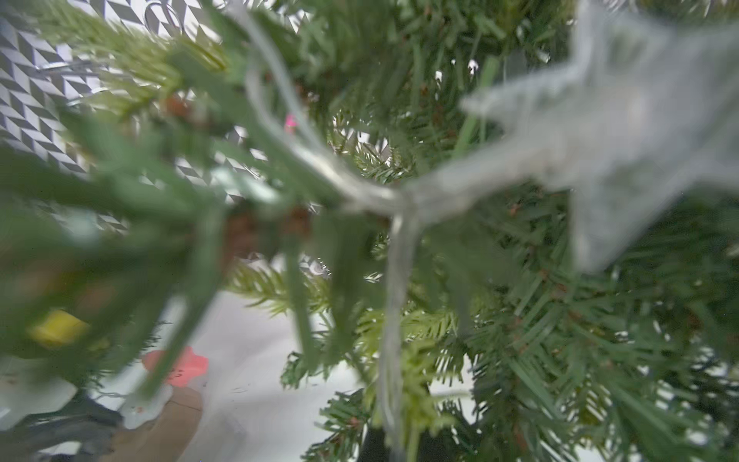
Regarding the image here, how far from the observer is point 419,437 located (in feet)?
0.217

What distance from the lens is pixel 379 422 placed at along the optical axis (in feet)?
0.226

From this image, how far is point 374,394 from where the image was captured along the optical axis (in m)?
0.079

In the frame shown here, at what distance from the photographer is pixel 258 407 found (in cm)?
32.3

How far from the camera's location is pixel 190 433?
12.63 inches

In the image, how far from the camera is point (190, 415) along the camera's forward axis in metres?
0.331

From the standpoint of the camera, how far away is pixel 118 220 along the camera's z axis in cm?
4.4

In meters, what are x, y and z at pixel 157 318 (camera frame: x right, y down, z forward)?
(-0.039, 0.014, 0.046)

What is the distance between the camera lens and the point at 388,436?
0.211 ft

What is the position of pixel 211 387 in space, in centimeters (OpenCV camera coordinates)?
(-23.3, 20.1, 36.6)

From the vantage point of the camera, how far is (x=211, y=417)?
333 millimetres

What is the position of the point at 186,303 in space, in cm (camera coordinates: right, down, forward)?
(-3.4, 1.2, 4.7)
